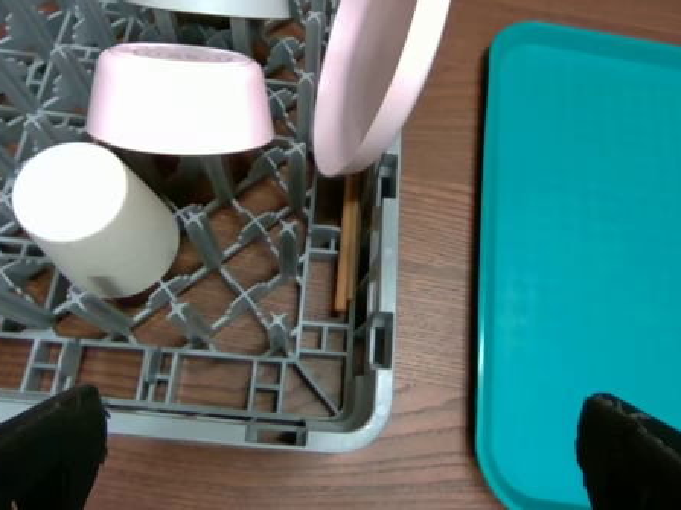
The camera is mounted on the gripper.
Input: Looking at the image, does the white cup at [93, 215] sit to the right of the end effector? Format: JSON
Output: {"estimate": false}
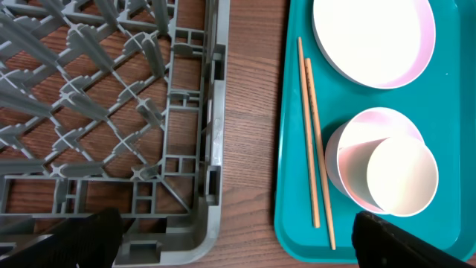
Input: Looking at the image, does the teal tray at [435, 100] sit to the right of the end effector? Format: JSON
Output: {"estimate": true}
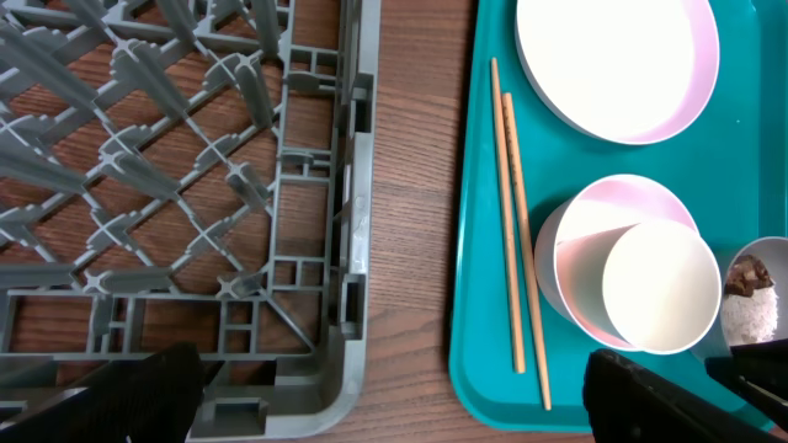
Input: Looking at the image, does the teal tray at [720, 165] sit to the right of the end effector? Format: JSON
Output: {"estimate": true}
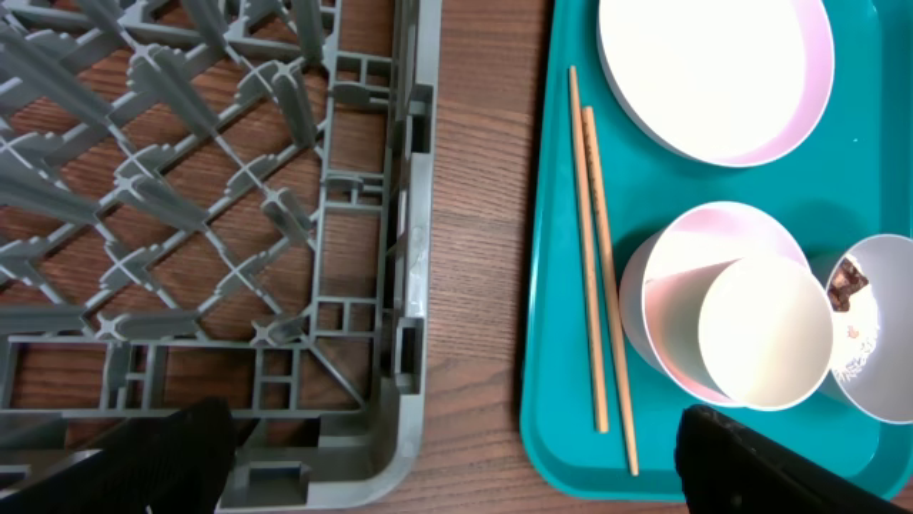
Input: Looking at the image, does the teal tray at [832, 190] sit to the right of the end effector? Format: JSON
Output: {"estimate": true}
